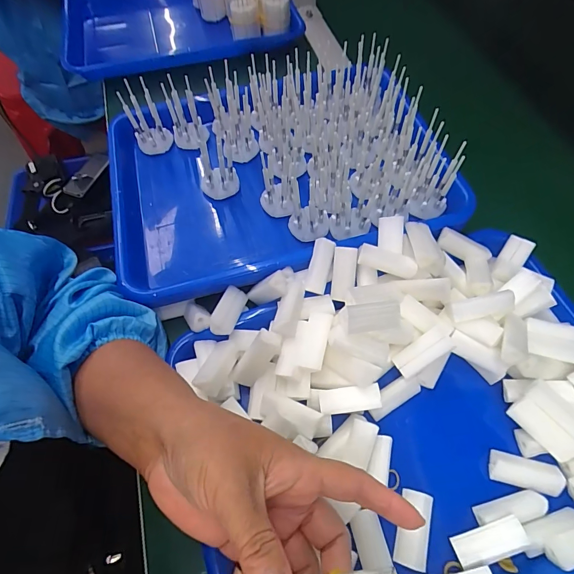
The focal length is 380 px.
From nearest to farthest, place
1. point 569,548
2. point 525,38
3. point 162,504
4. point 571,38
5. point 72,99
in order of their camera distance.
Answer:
1. point 162,504
2. point 569,548
3. point 72,99
4. point 571,38
5. point 525,38

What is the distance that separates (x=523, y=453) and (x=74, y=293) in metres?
0.37

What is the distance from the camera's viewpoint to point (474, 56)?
121.0 centimetres

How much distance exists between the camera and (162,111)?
1.324ft

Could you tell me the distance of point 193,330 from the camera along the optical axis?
308mm

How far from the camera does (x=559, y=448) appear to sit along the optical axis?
0.26m

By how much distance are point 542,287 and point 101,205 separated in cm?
80.9

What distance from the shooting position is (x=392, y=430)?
0.954 ft

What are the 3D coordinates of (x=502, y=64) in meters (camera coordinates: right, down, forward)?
(0.692, -0.715, 1.210)

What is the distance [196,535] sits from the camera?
208mm

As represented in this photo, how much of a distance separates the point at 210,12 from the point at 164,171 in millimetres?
285

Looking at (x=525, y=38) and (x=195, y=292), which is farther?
(x=525, y=38)

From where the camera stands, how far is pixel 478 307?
11.33 inches

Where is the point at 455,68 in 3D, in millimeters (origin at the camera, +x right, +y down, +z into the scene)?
(544, -704, 1217)

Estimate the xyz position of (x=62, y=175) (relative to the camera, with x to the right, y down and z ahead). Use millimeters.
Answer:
(-496, -245, 831)

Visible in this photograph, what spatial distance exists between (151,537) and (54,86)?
96.8cm

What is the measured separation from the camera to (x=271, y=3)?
0.48 meters

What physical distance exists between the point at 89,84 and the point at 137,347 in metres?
0.85

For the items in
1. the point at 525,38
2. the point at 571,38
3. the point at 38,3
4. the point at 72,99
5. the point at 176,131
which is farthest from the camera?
the point at 525,38

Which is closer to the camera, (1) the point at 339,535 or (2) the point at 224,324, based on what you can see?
(1) the point at 339,535

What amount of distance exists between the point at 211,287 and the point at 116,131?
0.752ft

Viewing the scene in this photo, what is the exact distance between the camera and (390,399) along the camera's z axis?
29.5 cm

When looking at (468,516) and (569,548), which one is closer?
(569,548)
